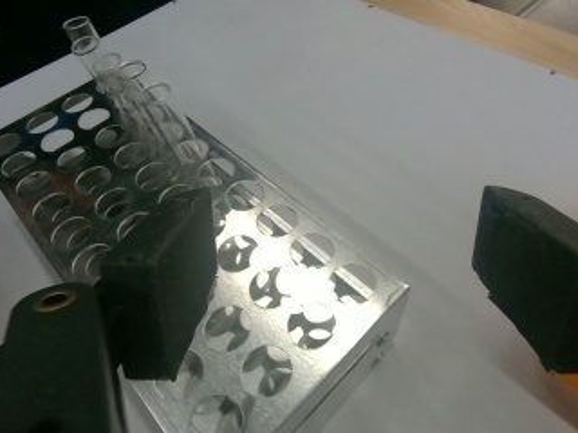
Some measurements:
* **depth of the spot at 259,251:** 173 mm
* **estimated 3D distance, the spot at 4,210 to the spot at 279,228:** 247 mm
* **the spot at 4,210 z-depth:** 310 mm
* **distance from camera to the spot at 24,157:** 229 mm
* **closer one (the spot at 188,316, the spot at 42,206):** The spot at 188,316
